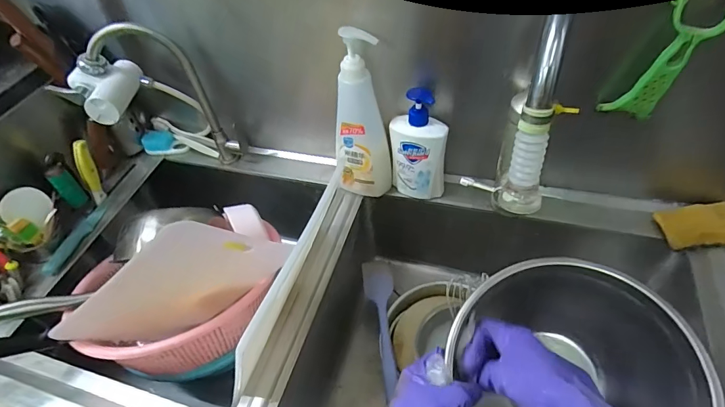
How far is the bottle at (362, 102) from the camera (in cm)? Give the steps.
Endpoints: (349, 25), (367, 196)
Real size ~ 27.0 cm
Apparent size = sqrt((367 - 349)**2 + (196 - 25)**2) = 172 px
Focal length ~ 410 px
Distance from the camera = focal length * real size / apparent size = 410 * 27.0 / 172 = 64.4 cm
